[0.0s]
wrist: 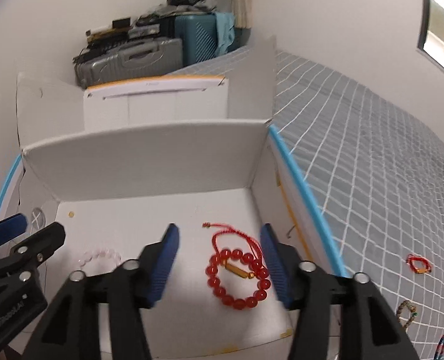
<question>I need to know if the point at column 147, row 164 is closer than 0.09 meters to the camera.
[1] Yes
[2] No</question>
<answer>2</answer>
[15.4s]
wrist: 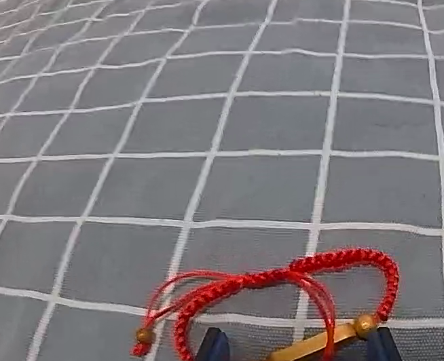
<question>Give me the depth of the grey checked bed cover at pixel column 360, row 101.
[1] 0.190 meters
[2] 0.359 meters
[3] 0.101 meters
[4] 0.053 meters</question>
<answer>1</answer>
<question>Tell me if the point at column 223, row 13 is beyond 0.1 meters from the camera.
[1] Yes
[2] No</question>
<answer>1</answer>
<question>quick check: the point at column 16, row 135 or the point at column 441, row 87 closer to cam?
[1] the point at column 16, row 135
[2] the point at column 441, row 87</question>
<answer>2</answer>
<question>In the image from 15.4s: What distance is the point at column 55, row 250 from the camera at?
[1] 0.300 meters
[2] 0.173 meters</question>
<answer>2</answer>
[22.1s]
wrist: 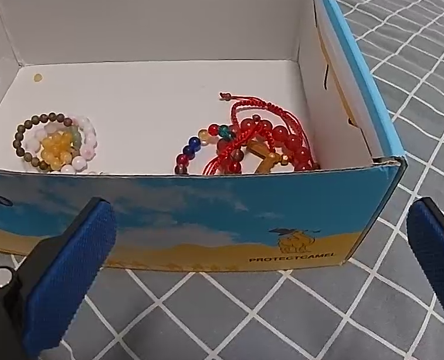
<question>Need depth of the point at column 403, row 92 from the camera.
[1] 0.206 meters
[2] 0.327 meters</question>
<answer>2</answer>
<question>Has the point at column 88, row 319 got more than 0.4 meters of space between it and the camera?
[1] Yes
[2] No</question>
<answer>2</answer>
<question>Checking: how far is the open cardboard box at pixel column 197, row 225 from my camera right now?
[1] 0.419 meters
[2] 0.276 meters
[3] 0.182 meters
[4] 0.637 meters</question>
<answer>3</answer>
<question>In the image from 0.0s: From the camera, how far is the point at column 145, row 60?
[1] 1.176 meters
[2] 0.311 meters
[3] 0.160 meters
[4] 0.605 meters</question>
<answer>4</answer>
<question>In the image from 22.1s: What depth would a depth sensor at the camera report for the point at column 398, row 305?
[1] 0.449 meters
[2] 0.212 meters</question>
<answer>2</answer>
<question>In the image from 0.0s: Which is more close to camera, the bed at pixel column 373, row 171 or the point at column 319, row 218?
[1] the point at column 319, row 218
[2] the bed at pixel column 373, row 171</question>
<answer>1</answer>
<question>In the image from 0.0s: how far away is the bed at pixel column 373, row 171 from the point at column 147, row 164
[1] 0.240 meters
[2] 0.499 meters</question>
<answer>2</answer>
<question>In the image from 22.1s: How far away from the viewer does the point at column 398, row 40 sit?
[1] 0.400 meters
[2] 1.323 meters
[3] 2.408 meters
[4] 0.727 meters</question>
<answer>1</answer>
